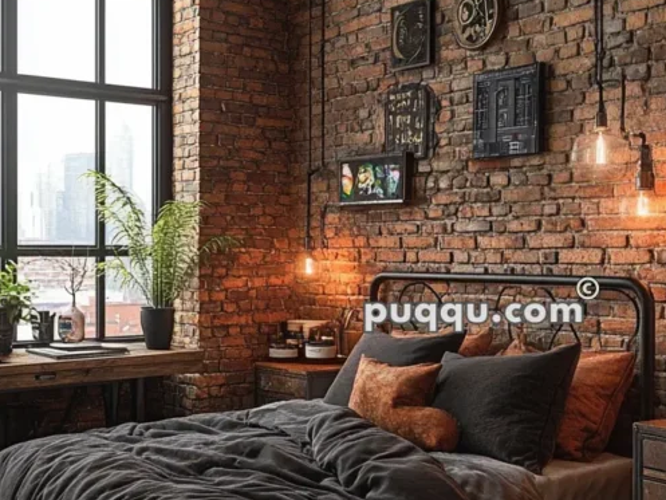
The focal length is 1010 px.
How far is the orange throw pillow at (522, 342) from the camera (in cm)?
478.9
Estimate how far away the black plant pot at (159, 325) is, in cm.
592.6
